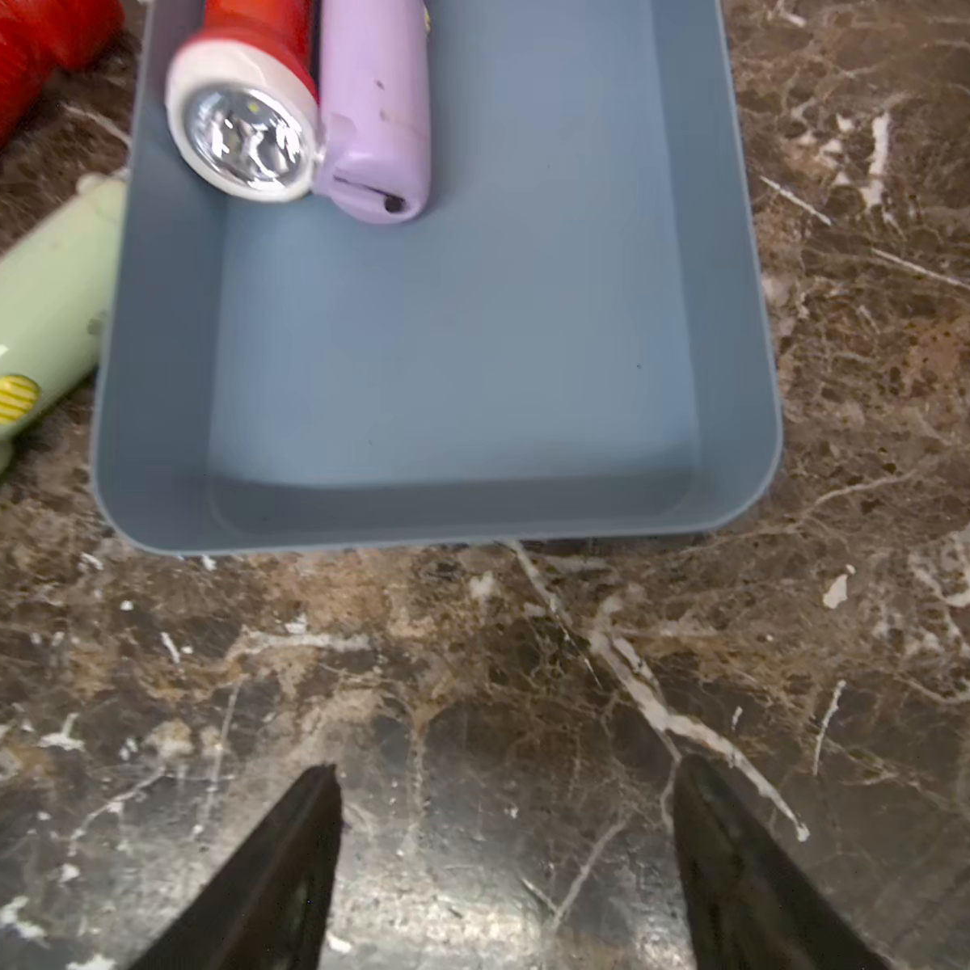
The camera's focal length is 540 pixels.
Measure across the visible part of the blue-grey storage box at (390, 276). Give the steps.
Real span ≈ 18.6 cm
Endpoints: (120, 276), (759, 276)
Span in pixels = 759 − 120 = 639 px
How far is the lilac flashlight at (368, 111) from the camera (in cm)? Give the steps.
Real span ≈ 3.5 cm
Endpoints: (320, 111), (430, 111)
Span in pixels = 430 − 320 = 110 px
Distance = focal length × real span ÷ span in pixels = 540 × 3.5 ÷ 110 = 17.2 cm
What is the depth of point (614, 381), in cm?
18.9
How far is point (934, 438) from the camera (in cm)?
18.2
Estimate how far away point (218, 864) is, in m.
0.165
